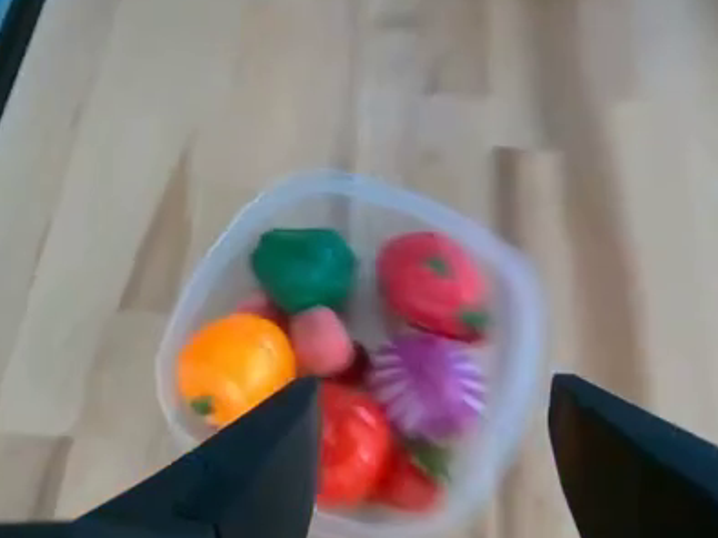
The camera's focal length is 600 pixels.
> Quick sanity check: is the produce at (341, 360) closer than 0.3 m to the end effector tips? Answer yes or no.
yes
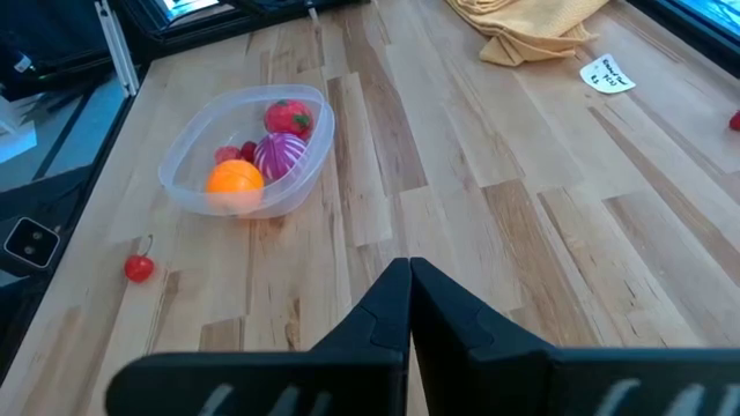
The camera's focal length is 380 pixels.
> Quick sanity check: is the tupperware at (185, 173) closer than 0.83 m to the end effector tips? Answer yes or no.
yes
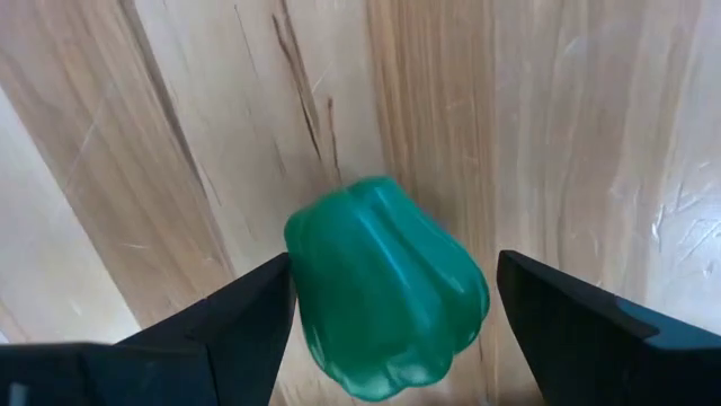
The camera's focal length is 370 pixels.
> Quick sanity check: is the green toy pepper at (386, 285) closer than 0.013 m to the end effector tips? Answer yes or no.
no
